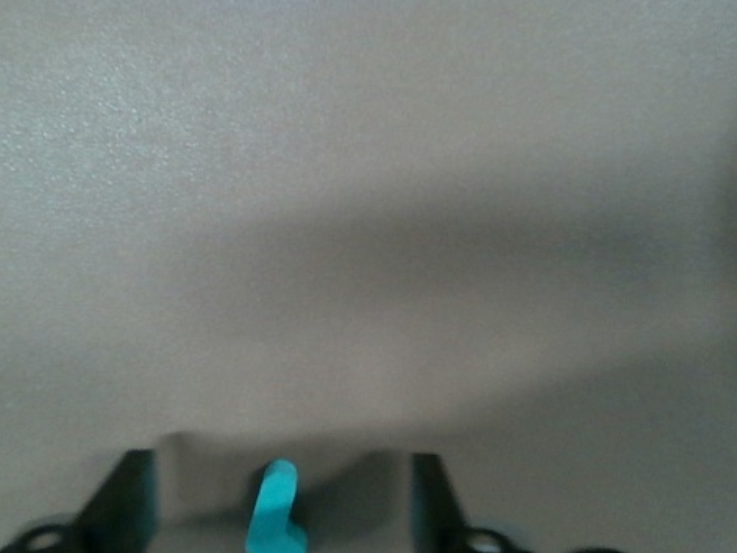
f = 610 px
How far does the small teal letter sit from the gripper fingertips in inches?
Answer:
Roughly 0.4 in.
